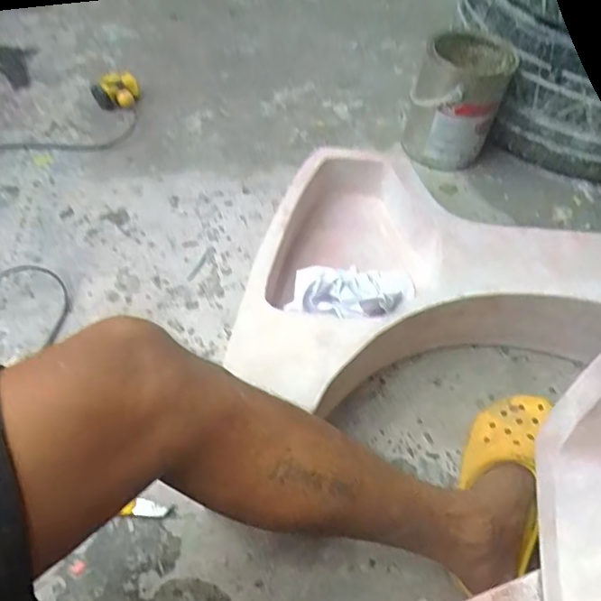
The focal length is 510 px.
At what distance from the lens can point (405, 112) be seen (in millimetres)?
1142

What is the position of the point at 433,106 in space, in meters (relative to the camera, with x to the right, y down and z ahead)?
(0.250, -0.365, 0.961)

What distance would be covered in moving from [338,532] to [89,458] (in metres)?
0.25

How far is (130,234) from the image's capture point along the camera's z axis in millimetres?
892

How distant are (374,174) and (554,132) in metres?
0.40

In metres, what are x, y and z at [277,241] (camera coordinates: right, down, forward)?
(-0.032, -0.082, 0.713)

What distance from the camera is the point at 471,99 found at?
3.009ft

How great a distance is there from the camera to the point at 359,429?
70.2 centimetres

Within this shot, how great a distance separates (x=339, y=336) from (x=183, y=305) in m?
0.29

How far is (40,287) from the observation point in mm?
793

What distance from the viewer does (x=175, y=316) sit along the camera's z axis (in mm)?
801

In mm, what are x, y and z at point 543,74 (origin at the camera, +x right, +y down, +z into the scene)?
(439, -408, 923)

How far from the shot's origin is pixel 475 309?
2.349 ft

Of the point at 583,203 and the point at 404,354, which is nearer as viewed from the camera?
the point at 404,354

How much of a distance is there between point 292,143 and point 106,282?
18.61 inches

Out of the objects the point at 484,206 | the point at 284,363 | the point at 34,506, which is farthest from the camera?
the point at 484,206

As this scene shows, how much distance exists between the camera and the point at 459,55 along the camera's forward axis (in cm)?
97.2

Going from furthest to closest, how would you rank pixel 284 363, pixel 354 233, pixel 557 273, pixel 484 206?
pixel 484 206, pixel 354 233, pixel 557 273, pixel 284 363

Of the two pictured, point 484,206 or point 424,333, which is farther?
point 484,206

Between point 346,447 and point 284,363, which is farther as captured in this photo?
point 284,363

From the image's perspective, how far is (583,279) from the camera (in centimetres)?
70.0

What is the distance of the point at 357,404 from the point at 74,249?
1.751 feet

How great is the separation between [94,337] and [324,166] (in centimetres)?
55.4
